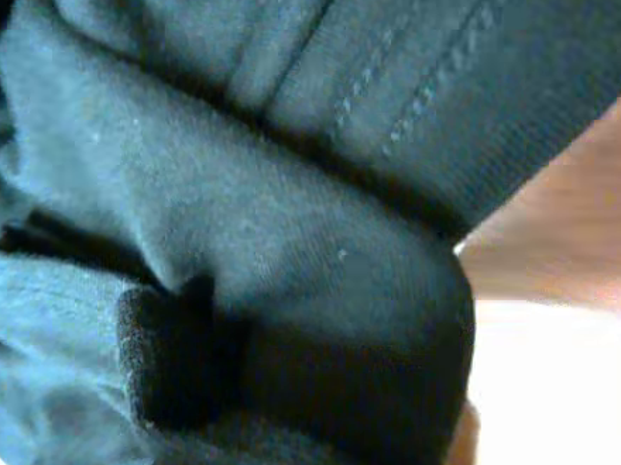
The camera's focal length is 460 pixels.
**Question:** Which is at less depth: the spot at (x=596, y=28) or the spot at (x=185, y=121)? Answer in JSON.
**Answer:** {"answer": "spot at (x=596, y=28)"}

**Question:** What depth does the camera see the spot at (x=586, y=52) at (metres)? Answer in JSON.
**Answer:** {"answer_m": 0.063}

**Question:** What depth would a depth sensor at the camera report for the dark fabric at (x=226, y=238) (metres)? Answer in JSON.
**Answer:** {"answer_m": 0.085}

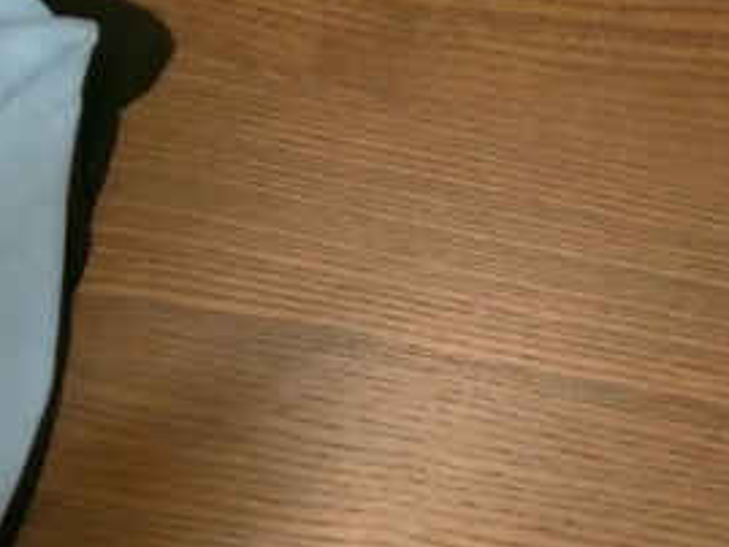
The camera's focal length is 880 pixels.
**Question:** What depth does the camera see the spot at (x=651, y=217) at (metres)? Answer in JSON.
**Answer:** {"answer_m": 0.327}

**Question:** What depth would a depth sensor at the camera report for the spot at (x=445, y=120) (metres)? Answer in JSON.
**Answer:** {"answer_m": 0.317}

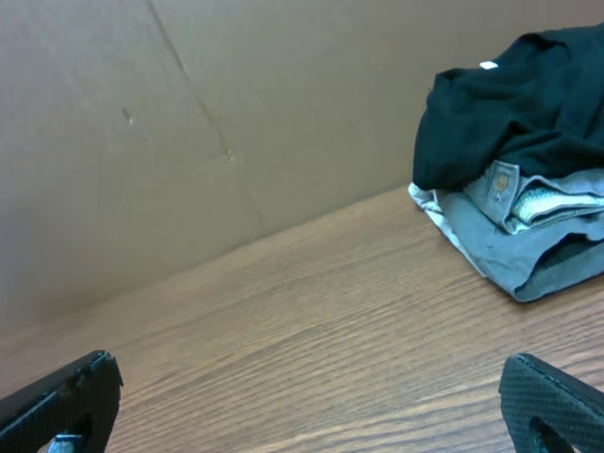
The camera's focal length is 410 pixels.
**Question:** What depth does the camera see the brown cardboard wall at (x=101, y=151) at (metres)? Answer in JSON.
**Answer:** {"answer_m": 0.593}

**Question:** What depth would a depth sensor at the camera report for the black T-shirt at (x=540, y=101) (metres)? Answer in JSON.
**Answer:** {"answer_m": 0.369}

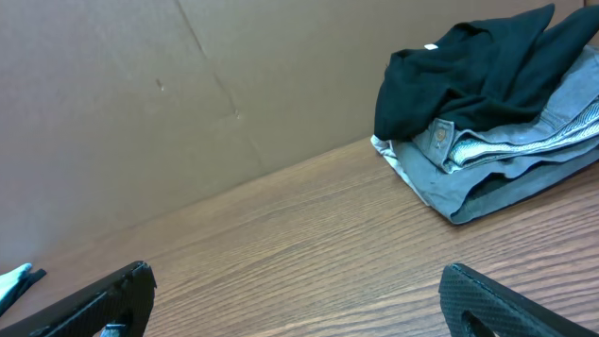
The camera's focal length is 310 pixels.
**Question:** What depth does the camera see the black T-shirt at (x=470, y=64) at (metres)? Answer in JSON.
**Answer:** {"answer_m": 0.388}

**Question:** What depth would a depth sensor at the camera report for the spot at (x=177, y=63) (metres)? Answer in JSON.
**Answer:** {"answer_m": 0.550}

